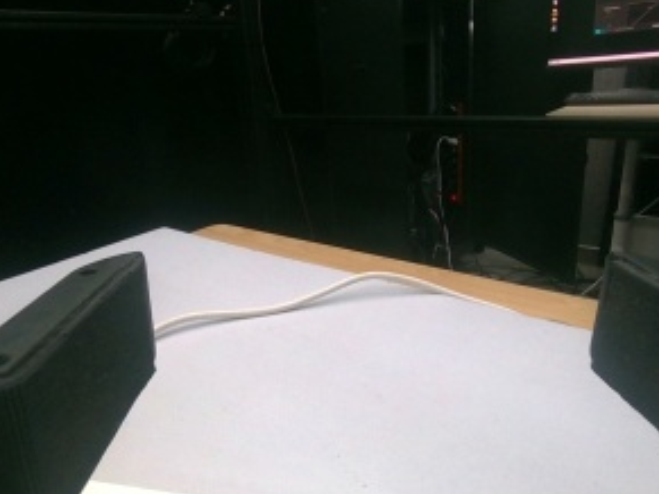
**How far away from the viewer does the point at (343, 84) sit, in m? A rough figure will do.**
1.7

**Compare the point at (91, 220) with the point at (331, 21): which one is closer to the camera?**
point at (91, 220)

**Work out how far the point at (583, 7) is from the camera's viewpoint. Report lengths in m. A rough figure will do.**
1.5

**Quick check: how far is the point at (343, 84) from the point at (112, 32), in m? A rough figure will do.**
1.0

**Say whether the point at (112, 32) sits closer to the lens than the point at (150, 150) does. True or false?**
true

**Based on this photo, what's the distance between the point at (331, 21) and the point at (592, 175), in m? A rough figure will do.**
1.1

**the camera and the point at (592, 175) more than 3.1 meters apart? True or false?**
false

